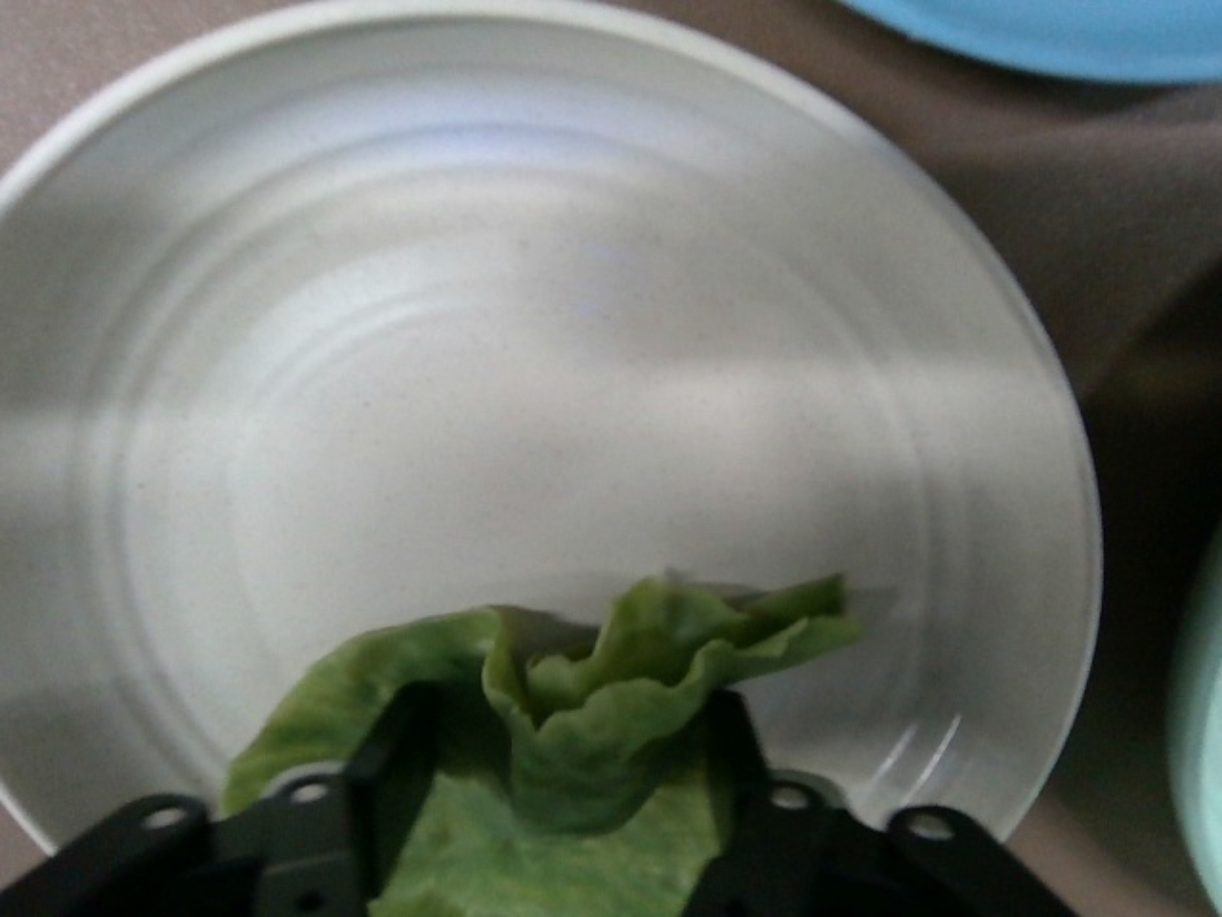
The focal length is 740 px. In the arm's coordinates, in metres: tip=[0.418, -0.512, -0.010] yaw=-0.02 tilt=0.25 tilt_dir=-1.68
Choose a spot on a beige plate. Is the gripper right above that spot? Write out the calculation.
Beige plate: pixel (573, 363)
Going straight down, the gripper lands at: (570, 746)
Gap right in the picture ≈ 0.004 m
Gap up in the picture ≈ 0.087 m
Picture right, in the arm's axes = (cos(yaw), sin(yaw)) = (cos(-0.02), sin(-0.02)) = (1.000, -0.020)
Picture up, in the arm's axes = (-sin(yaw), cos(yaw)) = (0.020, 1.000)
Move = gap right × picture right + gap up × picture up = 0.004 × (1.000, -0.020) + 0.087 × (0.020, 1.000) = (0.006, 0.087) m
New position = tip + move = (0.418, -0.512) + (0.006, 0.087) = (0.424, -0.425) m
Distance to move = √(0.006² + 0.087²) = 0.087 m
Lined up (within 0.02 m)? 0.087 ≥ 0.02, so no
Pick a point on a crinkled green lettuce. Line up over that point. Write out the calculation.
Crinkled green lettuce: pixel (632, 696)
Going straight down, the gripper lands at: (570, 746)
Gap right in the picture ≈ 0.014 m
Gap up in the picture ≈ 0.034 m
Picture right, in the arm's axes = (cos(yaw), sin(yaw)) = (cos(-0.02), sin(-0.02)) = (1.000, -0.020)
Picture up, in the arm's axes = (-sin(yaw), cos(yaw)) = (0.020, 1.000)
Move = gap right × picture right + gap up × picture up = 0.014 × (1.000, -0.020) + 0.034 × (0.020, 1.000) = (0.015, 0.034) m
New position = tip + move = (0.418, -0.512) + (0.015, 0.034) = (0.433, -0.478) m
Distance to move = √(0.015² + 0.034²) = 0.037 m
Already lined up (within 0.02 m)? 0.037 ≥ 0.02, so no
